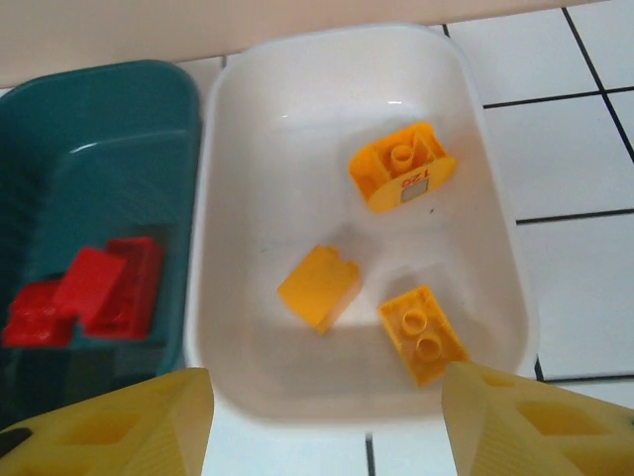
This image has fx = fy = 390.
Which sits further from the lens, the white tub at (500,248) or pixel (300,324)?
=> pixel (300,324)
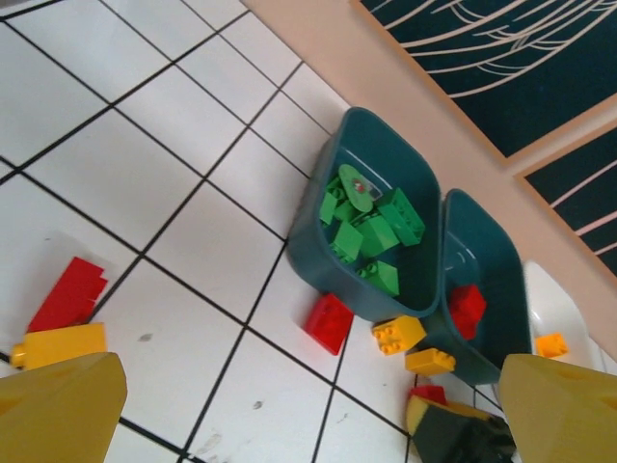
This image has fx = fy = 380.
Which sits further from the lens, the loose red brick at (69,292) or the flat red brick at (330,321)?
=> the flat red brick
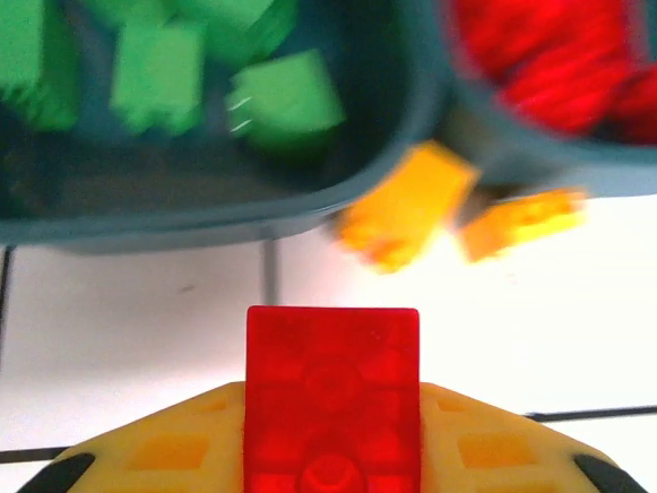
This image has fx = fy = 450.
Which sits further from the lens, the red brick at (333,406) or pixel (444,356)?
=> pixel (444,356)
